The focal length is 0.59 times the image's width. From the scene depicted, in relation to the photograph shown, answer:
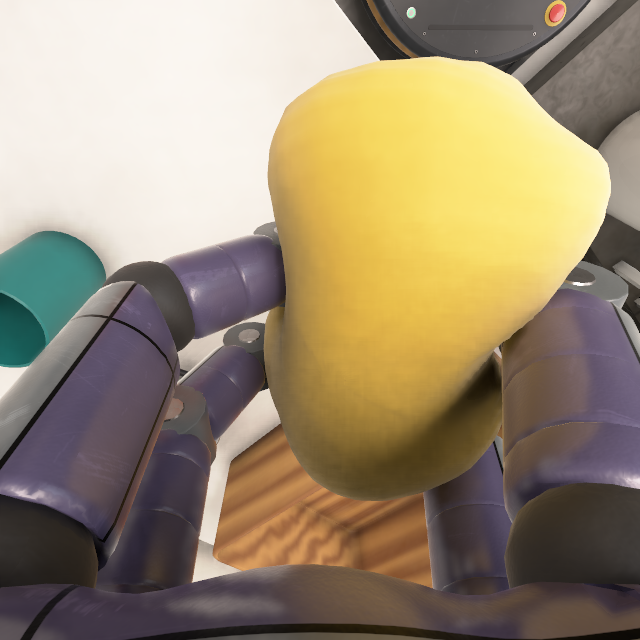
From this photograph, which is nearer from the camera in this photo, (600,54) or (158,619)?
(158,619)

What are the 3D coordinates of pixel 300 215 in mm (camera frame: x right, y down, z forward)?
(-4, -20, 75)

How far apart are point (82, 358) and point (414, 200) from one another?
0.057m

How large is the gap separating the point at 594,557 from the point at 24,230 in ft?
1.891

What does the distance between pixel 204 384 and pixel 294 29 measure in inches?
14.70

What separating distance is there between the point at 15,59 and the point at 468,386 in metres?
0.500

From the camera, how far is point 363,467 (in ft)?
0.281

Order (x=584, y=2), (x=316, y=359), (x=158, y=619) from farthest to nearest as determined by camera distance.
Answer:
(x=584, y=2)
(x=316, y=359)
(x=158, y=619)

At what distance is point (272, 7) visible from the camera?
349mm

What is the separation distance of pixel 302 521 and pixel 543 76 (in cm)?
129.4

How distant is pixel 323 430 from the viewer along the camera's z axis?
0.282 feet

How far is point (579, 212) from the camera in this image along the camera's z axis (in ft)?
0.202

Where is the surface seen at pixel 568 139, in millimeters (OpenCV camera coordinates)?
(39, -28, 61)

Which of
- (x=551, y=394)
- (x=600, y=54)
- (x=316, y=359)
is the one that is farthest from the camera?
(x=600, y=54)

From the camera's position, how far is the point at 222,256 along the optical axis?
0.095m

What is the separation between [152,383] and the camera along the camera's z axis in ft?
0.216

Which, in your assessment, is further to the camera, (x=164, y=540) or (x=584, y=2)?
(x=584, y=2)

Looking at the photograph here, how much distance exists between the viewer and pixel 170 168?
0.423 m

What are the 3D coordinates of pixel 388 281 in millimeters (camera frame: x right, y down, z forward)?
(12, -7, 66)

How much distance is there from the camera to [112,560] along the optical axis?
77 mm

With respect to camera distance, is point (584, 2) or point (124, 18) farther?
point (584, 2)

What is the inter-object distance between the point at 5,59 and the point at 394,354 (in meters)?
0.496

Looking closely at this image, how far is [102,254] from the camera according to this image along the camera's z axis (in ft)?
1.562
